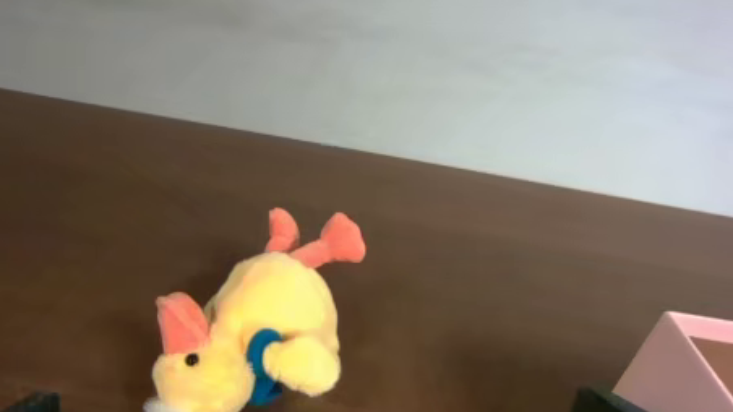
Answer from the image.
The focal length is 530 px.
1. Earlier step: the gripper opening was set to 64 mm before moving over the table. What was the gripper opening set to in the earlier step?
The gripper opening was set to 64 mm.
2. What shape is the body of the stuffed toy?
Rounded
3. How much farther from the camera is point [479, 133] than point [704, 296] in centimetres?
13.7cm
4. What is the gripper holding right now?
Nothing
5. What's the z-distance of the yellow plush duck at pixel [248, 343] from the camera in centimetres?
26.3cm
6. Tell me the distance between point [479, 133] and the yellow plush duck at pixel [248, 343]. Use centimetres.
42.9cm
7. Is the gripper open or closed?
Open
